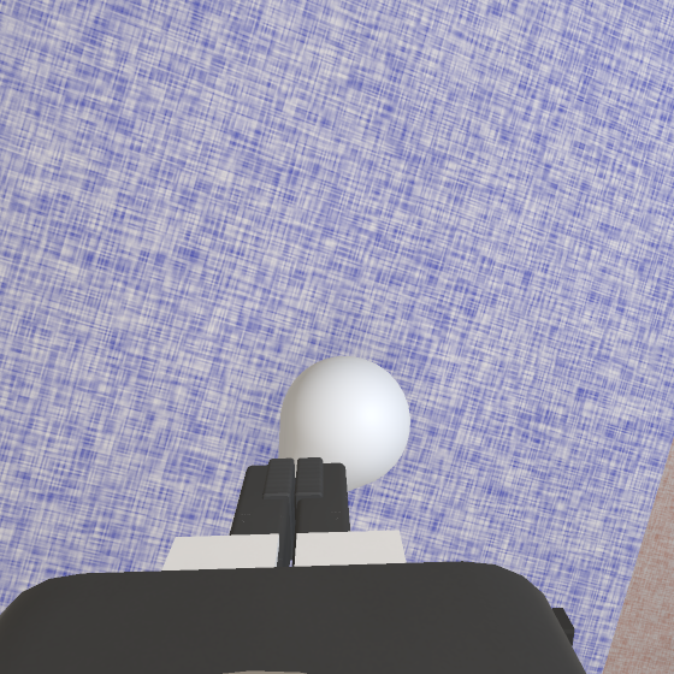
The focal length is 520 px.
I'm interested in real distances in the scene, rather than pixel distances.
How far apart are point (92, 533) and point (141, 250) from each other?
0.138 meters

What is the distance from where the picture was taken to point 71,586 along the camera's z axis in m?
0.085

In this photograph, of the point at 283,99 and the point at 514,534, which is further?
the point at 514,534

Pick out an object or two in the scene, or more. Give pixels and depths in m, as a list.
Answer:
- bulb (346, 418): 0.206 m

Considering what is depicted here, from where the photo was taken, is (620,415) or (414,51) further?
(620,415)

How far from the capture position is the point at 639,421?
28.9cm

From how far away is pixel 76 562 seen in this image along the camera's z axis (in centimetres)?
24.9

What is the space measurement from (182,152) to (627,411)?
271mm

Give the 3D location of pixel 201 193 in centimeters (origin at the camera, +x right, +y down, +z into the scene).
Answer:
(-6.5, -6.9, 24.9)

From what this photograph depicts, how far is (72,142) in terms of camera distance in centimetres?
24.0

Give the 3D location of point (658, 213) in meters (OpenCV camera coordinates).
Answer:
(0.177, -0.068, 0.285)

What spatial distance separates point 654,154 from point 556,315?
0.341 feet

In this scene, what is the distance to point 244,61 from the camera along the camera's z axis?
9.81 inches

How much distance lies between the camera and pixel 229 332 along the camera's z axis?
0.254 metres

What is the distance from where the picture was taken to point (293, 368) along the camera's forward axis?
0.260 m

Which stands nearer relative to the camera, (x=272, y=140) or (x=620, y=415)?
(x=272, y=140)

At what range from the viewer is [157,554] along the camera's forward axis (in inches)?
10.00

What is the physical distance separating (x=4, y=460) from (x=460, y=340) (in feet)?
0.750
